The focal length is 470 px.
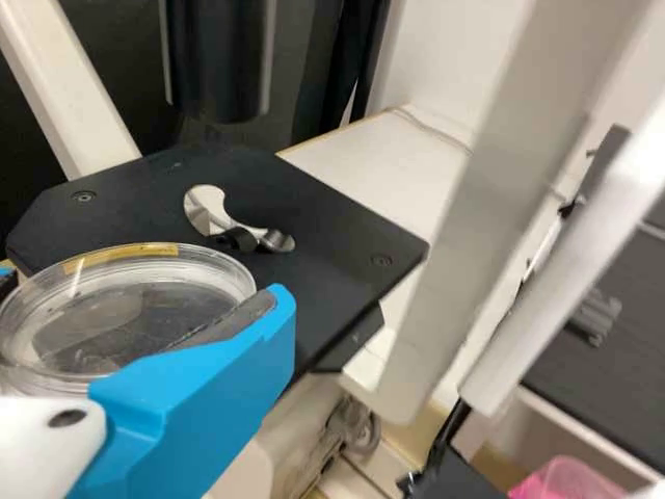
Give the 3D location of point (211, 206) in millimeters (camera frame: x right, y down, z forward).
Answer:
(-76, -27, 294)

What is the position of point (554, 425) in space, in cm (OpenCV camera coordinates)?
(12.5, 9.9, 26.5)

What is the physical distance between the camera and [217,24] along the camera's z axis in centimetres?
19.5

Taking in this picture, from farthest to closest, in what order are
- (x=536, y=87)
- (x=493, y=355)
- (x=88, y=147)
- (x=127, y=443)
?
(x=88, y=147) > (x=493, y=355) > (x=536, y=87) > (x=127, y=443)

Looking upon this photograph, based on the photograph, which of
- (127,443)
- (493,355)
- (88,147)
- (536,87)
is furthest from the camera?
(88,147)

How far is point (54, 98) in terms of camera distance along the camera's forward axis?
0.312 m

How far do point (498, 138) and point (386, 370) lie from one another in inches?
4.64

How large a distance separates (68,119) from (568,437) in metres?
0.368

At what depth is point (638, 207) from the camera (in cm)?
17.8

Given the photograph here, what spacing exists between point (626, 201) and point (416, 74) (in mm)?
781

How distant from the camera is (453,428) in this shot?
0.994 ft

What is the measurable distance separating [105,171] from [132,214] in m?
0.052

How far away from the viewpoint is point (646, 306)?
1.102 feet

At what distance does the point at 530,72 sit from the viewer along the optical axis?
0.415ft

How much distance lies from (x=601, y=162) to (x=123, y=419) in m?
0.574

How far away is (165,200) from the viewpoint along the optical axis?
0.292 meters

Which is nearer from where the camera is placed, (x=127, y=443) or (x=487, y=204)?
(x=127, y=443)

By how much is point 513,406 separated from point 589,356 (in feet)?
0.191

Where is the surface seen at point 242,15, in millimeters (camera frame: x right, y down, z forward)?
(-37, -97, 196)

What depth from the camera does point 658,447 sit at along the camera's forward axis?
241mm

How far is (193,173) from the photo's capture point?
12.59 inches

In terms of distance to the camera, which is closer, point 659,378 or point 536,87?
point 536,87

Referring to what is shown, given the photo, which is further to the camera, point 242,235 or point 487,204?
point 242,235
